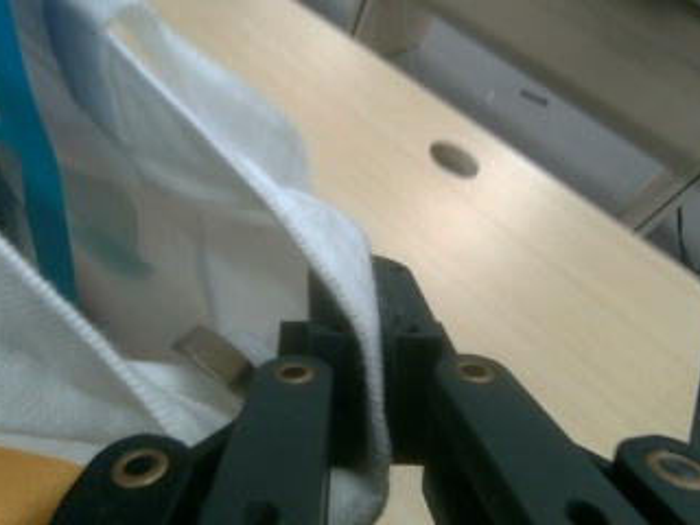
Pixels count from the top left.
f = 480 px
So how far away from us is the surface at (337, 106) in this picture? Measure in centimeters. 43.4 cm.
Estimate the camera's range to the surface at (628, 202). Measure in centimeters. Looks like 205.1 cm.
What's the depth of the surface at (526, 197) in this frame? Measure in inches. Around 17.8 in.
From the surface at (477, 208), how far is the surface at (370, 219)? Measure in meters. Looks like 0.109 m.
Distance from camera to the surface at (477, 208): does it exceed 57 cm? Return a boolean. false
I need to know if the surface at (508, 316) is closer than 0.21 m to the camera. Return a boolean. false
